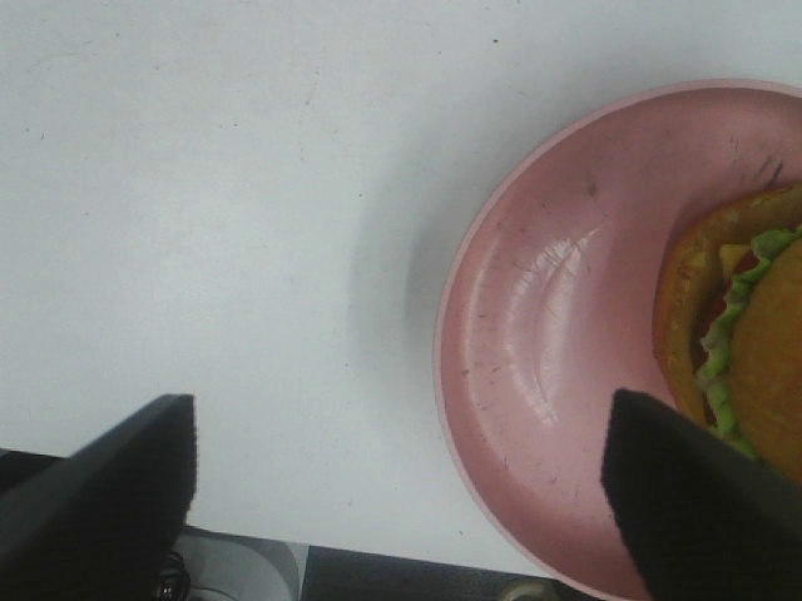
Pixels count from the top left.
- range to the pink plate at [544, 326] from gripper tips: 15.9 centimetres
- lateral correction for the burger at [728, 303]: Right
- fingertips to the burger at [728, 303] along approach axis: 8.4 centimetres
